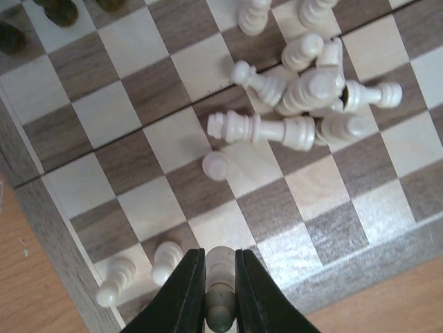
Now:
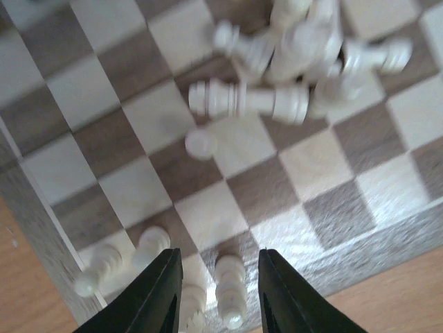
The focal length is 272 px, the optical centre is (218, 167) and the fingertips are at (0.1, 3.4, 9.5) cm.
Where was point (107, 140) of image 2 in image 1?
[128, 159]
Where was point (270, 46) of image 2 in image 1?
[282, 84]
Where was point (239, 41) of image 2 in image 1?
[255, 79]
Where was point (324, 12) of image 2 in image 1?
[331, 61]
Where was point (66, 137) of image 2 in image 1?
[89, 155]
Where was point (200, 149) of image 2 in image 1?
[215, 171]
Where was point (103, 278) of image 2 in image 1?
[121, 289]
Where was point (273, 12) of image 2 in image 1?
[284, 52]
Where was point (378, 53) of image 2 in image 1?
[374, 93]
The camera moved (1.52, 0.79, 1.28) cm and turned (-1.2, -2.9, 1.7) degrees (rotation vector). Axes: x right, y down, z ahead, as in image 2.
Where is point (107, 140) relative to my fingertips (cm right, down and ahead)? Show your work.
Same point in image 1: (128, 159)
Lens distortion: small
With the camera's turn undone = (128, 159) rotated by (1.2, 2.9, -1.7) degrees = (143, 156)
Parallax in x = 143 - 107 = 36 px
Pixels from centre = 143 - 218 = -75 px
Depth = (focal length · move right - pixels from centre · move ahead) / parallax = (272 · 1.52 - (-75) · 1.28) / 36 = (413.44 - (-96)) / 36 = 509.44 / 36 = 14.2 cm
Right of the camera = (x - centre x) · depth / focal length = (107 - 218) · 14.2 / 272 = -5.8 cm
Down from the camera = (y - centre y) · depth / focal length = (140 - 167) · 14.2 / 272 = -1.4 cm
Offset = (right, down, depth) - fingertips = (-5.8, -1.4, 14.2) - (0.1, 3.4, 9.5) = (-5.9, -4.8, 4.7) cm
Would closing now pinch that exact spot? no
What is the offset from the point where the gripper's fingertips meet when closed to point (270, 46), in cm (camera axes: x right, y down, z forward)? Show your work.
Same point in image 1: (282, 84)
Lens distortion: small
With the camera's turn undone = (282, 84) rotated by (1.2, 2.9, -1.7) degrees = (295, 74)
Parallax in y = 74 - 46 = 28 px
Pixels from centre = 74 - 167 = -93 px
Depth = (focal length · move down - pixels from centre · move ahead) / parallax = (272 · 0.79 - (-93) · 1.28) / 28 = (214.88 - (-119.04)) / 28 = 333.92 / 28 = 11.9 cm
Right of the camera = (x - centre x) · depth / focal length = (270 - 218) · 11.9 / 272 = 2.3 cm
Down from the camera = (y - centre y) · depth / focal length = (46 - 167) · 11.9 / 272 = -5.3 cm
Offset = (right, down, depth) - fingertips = (2.3, -5.3, 11.9) - (0.1, 3.4, 9.5) = (2.2, -8.7, 2.4) cm
Would closing now pinch that exact spot? no
